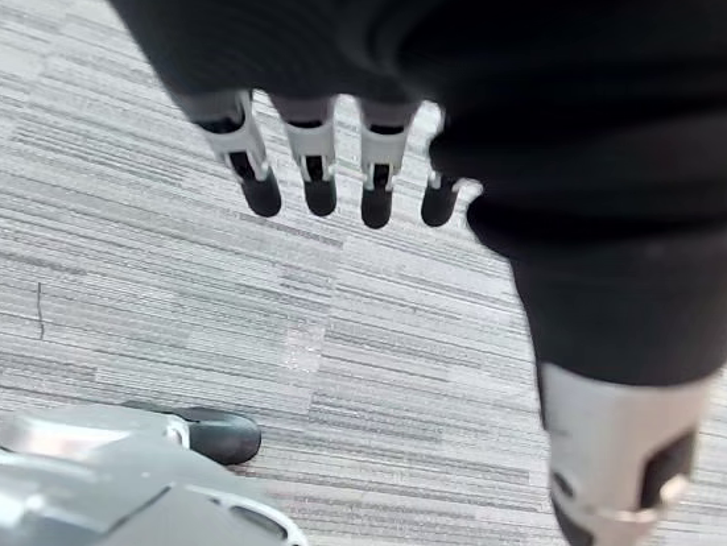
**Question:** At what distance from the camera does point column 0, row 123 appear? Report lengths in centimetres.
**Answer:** 53.6

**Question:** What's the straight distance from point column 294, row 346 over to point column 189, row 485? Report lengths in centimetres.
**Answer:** 39.4

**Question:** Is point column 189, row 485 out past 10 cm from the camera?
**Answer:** yes

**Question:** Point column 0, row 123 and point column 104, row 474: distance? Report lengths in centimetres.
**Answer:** 61.5

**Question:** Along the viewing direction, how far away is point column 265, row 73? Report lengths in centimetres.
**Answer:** 7.2

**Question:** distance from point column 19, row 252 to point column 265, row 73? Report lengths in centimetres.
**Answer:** 60.5

